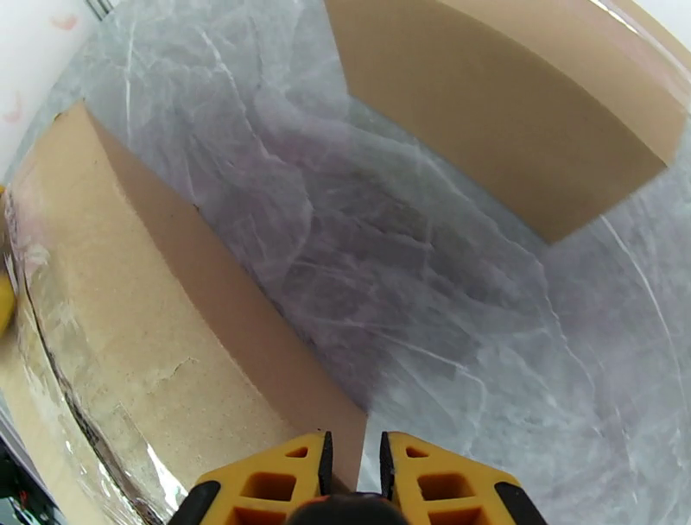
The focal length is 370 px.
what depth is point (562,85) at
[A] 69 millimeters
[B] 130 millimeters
B
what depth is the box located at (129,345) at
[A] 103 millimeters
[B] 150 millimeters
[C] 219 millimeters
A
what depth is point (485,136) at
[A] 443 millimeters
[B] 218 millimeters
B
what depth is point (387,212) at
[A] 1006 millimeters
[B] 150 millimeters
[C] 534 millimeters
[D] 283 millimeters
D
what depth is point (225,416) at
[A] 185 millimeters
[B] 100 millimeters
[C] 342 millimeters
B
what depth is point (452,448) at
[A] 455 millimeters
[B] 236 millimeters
B
